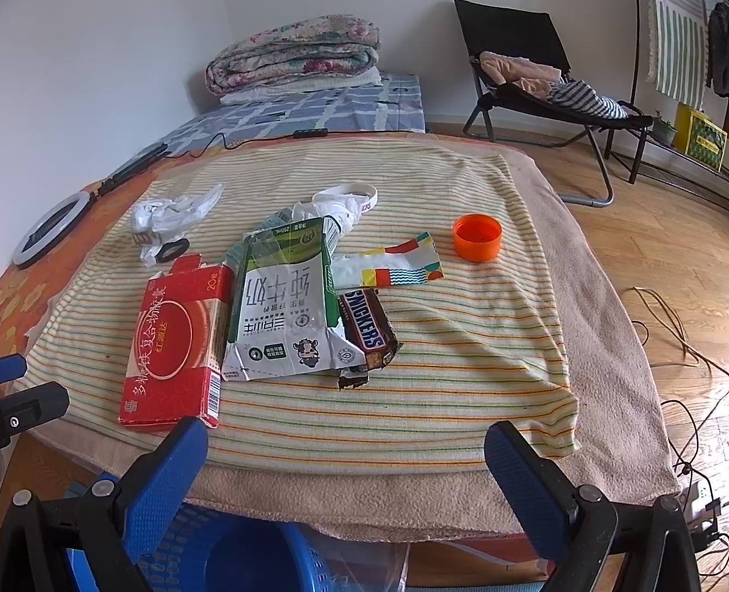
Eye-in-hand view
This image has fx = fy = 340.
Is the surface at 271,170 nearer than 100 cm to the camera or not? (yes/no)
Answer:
Yes.
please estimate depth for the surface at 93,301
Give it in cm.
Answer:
28.1 cm.
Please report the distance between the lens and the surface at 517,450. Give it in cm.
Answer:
8.3 cm.
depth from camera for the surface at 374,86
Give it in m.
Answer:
1.136 m.
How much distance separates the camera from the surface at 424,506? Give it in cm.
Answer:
15.3 cm.
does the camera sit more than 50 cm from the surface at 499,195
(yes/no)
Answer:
No.
